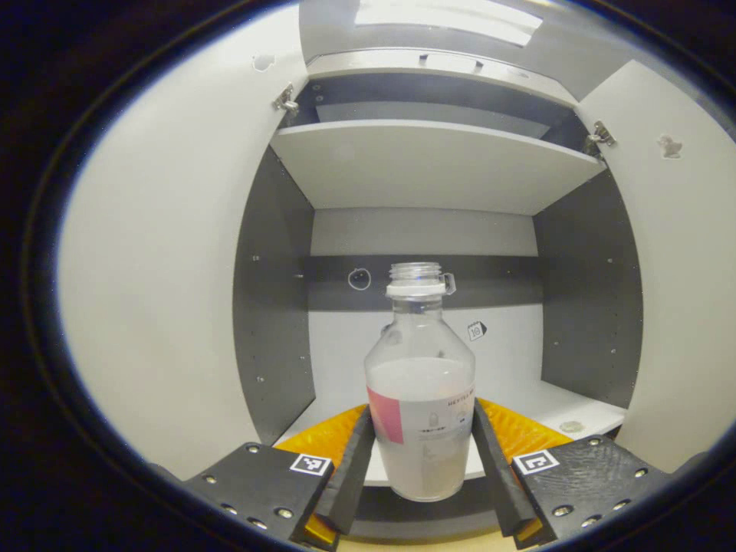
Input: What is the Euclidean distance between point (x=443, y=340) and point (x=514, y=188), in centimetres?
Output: Approx. 42.1 cm.
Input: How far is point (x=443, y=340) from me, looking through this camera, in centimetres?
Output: Approx. 11.6 cm.
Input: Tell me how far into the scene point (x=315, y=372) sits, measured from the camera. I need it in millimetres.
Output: Approx. 465 mm.
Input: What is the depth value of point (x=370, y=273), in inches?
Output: Approx. 19.7 in.
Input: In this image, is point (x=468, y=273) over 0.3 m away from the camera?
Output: Yep.
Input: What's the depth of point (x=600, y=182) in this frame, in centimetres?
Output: Approx. 24.1 cm.
